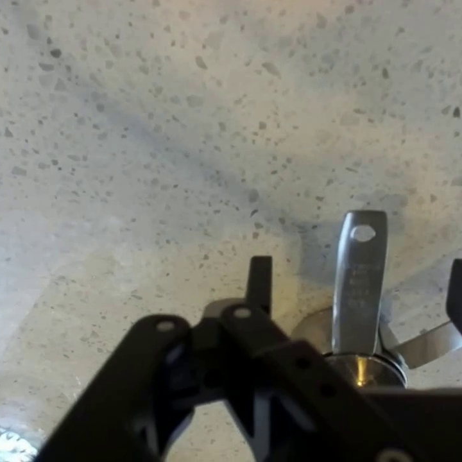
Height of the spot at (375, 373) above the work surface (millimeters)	42
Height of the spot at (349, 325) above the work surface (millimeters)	31
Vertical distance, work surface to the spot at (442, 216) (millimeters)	0
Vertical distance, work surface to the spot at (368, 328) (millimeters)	31
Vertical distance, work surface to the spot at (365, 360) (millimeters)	38
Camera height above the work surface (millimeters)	167
